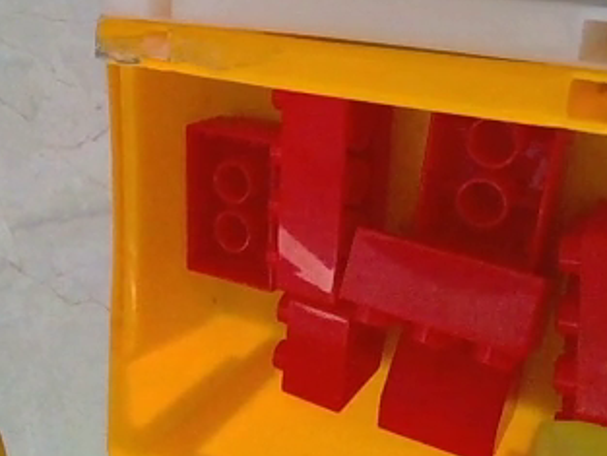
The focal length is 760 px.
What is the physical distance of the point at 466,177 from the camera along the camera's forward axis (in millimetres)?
193

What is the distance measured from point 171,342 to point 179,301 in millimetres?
16

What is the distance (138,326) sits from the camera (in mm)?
236

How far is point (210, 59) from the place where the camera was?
15.6 cm

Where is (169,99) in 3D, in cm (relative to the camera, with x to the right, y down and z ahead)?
(-3.9, -3.8, 22.0)

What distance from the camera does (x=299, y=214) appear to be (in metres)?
0.206

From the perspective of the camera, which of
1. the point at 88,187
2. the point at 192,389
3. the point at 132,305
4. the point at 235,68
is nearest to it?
the point at 235,68

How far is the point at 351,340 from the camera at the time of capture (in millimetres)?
211

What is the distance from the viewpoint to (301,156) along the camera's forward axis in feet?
0.657

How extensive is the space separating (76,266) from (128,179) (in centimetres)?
9.5

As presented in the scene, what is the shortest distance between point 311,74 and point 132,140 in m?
0.089

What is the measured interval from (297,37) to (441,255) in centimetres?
6.6

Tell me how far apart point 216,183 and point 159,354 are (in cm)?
5.4

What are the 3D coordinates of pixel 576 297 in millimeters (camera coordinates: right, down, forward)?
(65, 16, 188)

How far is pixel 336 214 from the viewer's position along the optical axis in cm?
20.1

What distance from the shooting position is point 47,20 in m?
0.278

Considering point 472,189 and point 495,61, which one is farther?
point 472,189

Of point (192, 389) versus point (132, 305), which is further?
point (132, 305)

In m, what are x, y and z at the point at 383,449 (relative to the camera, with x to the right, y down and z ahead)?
(0.020, 0.057, 0.204)

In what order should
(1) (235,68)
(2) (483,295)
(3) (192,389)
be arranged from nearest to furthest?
(1) (235,68) → (2) (483,295) → (3) (192,389)

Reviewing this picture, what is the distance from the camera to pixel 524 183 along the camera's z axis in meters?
0.189

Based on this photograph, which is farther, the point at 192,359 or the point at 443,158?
the point at 192,359

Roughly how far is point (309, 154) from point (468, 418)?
0.259 ft
